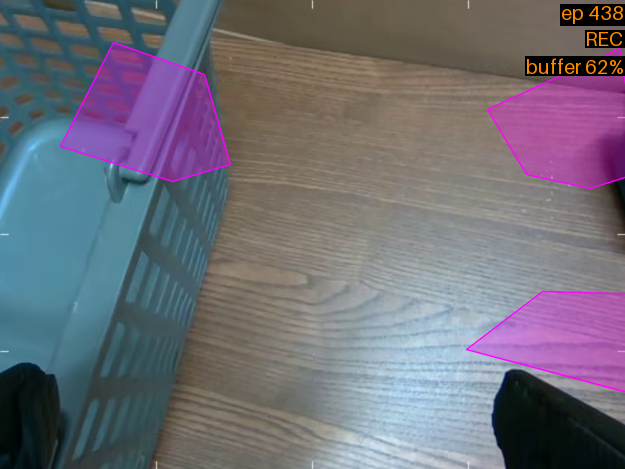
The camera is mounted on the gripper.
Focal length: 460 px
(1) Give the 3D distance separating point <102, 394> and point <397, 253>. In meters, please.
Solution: 0.305 m
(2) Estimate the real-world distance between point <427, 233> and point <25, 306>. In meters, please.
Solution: 0.385 m
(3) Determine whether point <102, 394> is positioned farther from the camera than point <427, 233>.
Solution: Nope
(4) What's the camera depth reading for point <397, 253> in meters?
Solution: 0.446 m
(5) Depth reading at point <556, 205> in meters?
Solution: 0.462 m
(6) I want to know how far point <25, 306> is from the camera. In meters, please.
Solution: 0.405 m
